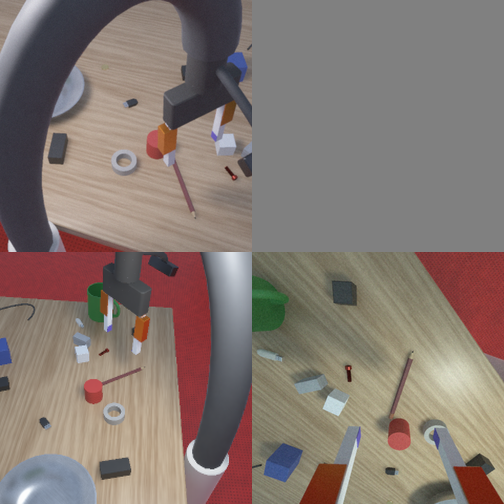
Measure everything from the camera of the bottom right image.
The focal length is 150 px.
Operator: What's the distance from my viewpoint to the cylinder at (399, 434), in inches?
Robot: 10.6 inches
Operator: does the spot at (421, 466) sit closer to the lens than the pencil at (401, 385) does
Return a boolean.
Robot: False
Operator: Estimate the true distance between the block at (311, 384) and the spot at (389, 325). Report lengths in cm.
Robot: 17.4 centimetres
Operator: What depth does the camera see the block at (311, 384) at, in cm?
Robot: 27.3 centimetres
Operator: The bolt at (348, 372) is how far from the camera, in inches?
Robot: 10.9 inches
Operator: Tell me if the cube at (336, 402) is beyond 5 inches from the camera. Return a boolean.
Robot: True
